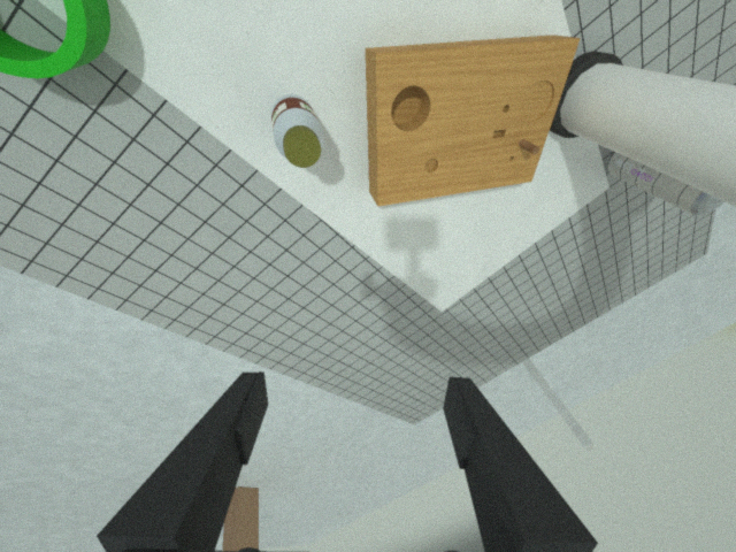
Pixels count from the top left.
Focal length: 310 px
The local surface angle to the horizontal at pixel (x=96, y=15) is 90 degrees.
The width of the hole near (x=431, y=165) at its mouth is 16 millimetres.
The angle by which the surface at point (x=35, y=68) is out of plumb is 90 degrees.
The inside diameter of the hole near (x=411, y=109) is 41 millimetres.
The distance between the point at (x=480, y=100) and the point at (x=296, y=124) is 194 millimetres.
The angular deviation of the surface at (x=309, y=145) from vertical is 90 degrees.
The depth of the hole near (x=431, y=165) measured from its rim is 6 millimetres.
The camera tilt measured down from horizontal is 46 degrees.
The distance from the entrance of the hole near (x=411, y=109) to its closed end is 26 millimetres.
